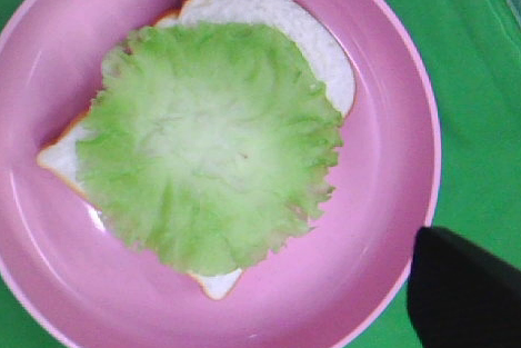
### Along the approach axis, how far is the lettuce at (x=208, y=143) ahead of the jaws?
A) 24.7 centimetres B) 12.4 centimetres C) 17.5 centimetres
B

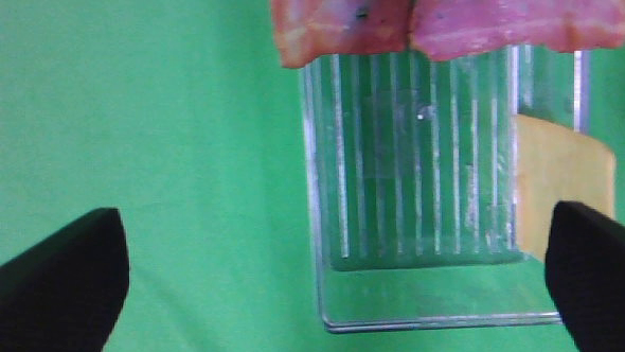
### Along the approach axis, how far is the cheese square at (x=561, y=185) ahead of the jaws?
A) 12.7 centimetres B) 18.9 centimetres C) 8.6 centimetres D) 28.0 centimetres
A

